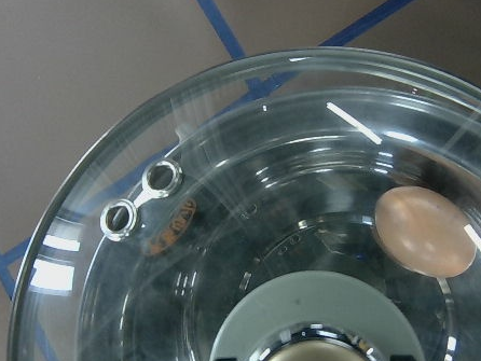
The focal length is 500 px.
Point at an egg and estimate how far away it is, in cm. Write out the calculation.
Pixel: (420, 225)
Edge pixels: (375, 207), (474, 256)
Span in pixels = sqrt((474 - 375)^2 + (256 - 207)^2) = 110 px
True span: about 5.5 cm
Distance = focal length * true span / span in pixels = 500 * 5.5 / 110 = 25.0 cm
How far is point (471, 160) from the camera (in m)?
0.210
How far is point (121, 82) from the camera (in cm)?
37.8
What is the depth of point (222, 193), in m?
0.244
